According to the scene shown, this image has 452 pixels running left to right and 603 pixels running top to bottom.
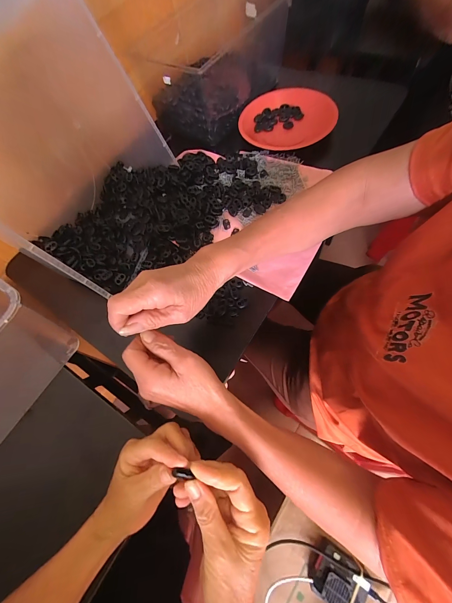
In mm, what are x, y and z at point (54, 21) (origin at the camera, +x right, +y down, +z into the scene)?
(-220, -360, 320)

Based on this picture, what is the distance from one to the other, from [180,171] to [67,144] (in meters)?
0.226

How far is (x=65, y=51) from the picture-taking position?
0.354 metres

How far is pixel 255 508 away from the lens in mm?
216

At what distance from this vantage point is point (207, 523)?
0.682ft

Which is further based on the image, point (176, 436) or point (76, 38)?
point (76, 38)

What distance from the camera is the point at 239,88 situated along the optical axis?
0.654 m

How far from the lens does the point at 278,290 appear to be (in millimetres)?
386

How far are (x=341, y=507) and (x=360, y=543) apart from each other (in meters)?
0.032

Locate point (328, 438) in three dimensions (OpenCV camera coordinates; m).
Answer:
(0.185, 0.248, 0.450)

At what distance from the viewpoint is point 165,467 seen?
0.226m

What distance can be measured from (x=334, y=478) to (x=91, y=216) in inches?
21.95

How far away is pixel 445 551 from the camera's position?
171 millimetres

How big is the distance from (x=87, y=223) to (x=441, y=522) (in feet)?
1.950

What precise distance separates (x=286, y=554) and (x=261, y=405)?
0.506 m

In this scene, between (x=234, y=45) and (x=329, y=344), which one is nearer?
(x=329, y=344)

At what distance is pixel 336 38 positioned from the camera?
671 millimetres

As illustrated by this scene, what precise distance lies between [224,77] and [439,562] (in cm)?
83.9

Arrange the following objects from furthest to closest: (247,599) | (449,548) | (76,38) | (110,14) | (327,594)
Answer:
(110,14) → (327,594) → (76,38) → (247,599) → (449,548)

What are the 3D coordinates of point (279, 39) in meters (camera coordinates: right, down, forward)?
(0.122, -0.599, 0.570)

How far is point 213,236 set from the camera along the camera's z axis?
1.466 ft

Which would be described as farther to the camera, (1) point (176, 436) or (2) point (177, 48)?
(2) point (177, 48)

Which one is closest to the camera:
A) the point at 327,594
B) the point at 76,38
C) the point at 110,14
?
the point at 76,38
